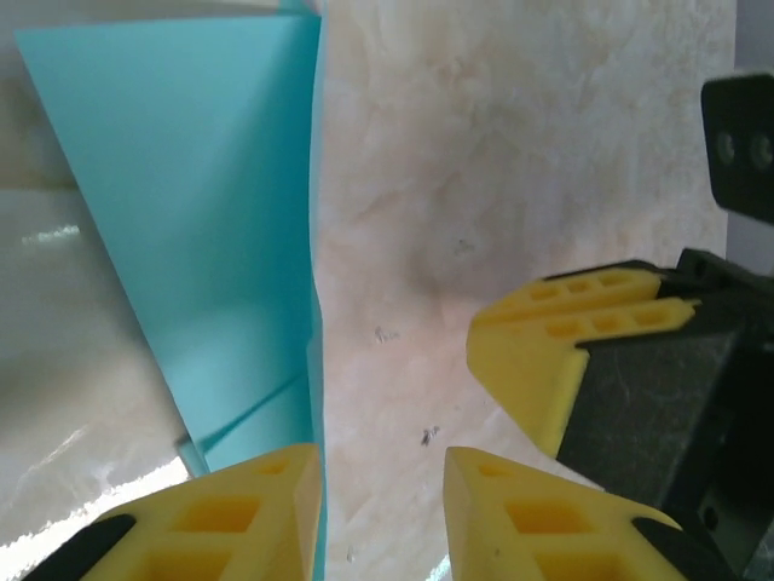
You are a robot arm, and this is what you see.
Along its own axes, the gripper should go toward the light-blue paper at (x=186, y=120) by 5.0cm to the left and 5.9cm up.
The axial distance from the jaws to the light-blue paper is 5.7cm.
